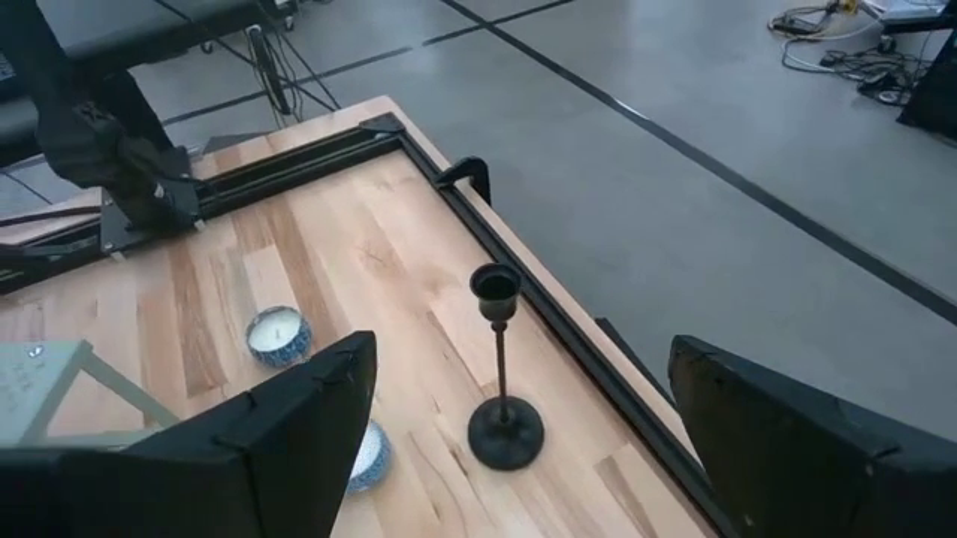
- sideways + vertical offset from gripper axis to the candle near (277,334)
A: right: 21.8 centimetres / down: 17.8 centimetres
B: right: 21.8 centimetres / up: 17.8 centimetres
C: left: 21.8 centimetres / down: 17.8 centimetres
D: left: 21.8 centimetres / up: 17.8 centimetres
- C
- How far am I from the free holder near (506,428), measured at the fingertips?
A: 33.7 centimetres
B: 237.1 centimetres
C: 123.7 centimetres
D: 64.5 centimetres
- A
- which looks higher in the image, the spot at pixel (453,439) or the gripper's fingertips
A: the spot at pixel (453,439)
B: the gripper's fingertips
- B
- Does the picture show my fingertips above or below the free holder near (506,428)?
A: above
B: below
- A
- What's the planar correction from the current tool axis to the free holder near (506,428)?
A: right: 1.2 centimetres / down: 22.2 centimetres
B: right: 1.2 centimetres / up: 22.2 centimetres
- A
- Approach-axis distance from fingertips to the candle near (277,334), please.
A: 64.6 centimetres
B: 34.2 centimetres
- B
